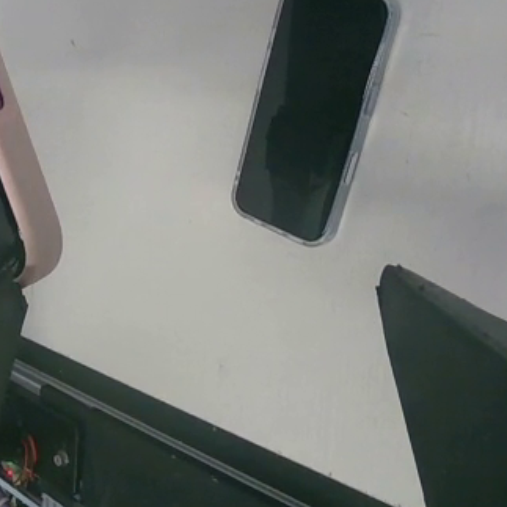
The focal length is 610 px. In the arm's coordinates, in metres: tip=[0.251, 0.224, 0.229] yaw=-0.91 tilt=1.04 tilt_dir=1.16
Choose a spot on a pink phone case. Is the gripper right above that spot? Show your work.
Pink phone case: at (7, 145)
Where the gripper would land: (469, 232)
Gap right in the picture ≈ -0.029 m
Gap up in the picture ≈ 0.033 m
Picture right, in the arm's axes = (cos(yaw), sin(yaw)) = (cos(-0.91), sin(-0.91)) = (0.614, -0.790)
Picture up, in the arm's axes = (-sin(yaw), cos(yaw)) = (0.790, 0.614)
Move = gap right × picture right + gap up × picture up = -0.029 × (0.614, -0.790) + 0.033 × (0.790, 0.614) = (0.008, 0.043) m
New position = tip + move = (0.251, 0.224) + (0.008, 0.043) = (0.259, 0.267) m
Distance to move = √(0.008² + 0.043²) = 0.044 m
Lined up (within 0.02 m)? 0.044 ≥ 0.02, so no
